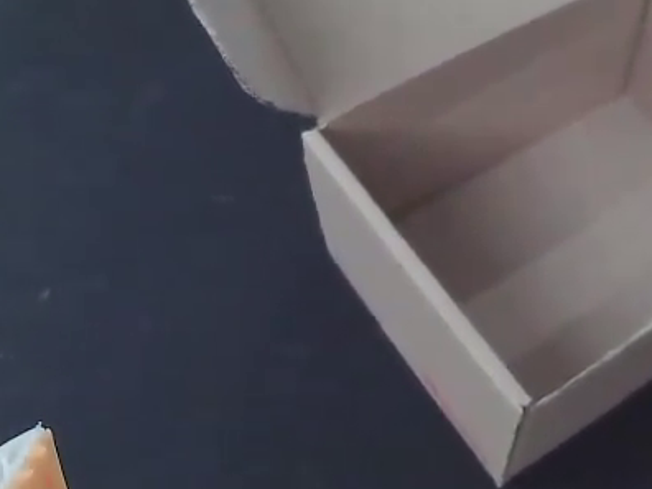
Question: Depth to the box @ (590, 272), please.
Answer: 37.9 cm

Question: Is point (216, 106) less than 80 cm from the camera? True or false?
Answer: true

Question: please estimate depth for point (63, 88)
Answer: 46.6 cm

Question: Which is closest to the camera between point (423, 13) and point (392, 188)?
Answer: point (423, 13)

